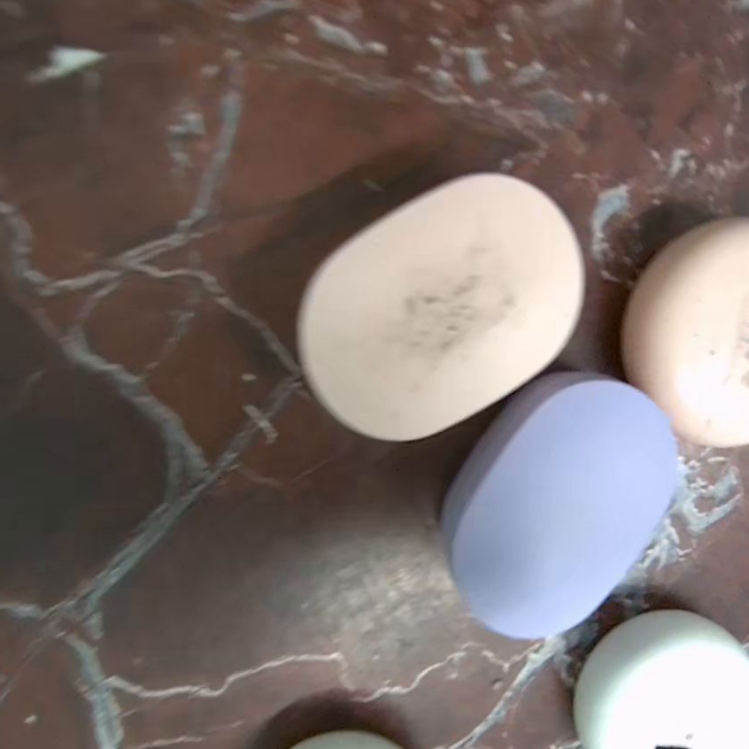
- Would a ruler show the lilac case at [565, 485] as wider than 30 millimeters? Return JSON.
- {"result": true}
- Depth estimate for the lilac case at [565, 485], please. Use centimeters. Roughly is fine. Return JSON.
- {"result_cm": 13}
